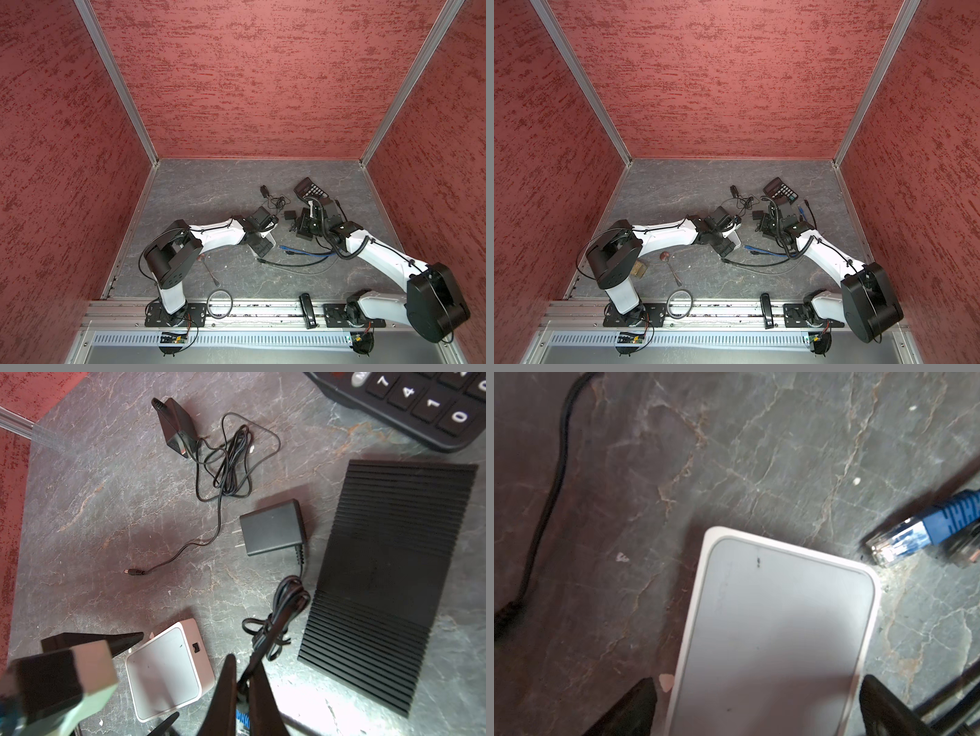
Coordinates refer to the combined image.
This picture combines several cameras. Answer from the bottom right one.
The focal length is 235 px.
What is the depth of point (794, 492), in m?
0.107
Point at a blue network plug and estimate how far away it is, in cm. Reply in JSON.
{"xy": [899, 541], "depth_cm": 10.0}
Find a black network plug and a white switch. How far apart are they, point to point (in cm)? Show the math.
Black network plug: at (966, 556), depth ≈ 9.7 cm
White switch: at (780, 638), depth ≈ 9.0 cm
Difference across the image ≈ 8.4 cm
Depth difference = 9.7 - 9.0 = 0.7 cm
Total distance = √(difference across the image² + depth difference²) = √(8.4² + 0.7²) = 8.4 cm
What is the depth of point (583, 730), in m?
0.116
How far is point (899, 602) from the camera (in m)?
0.111
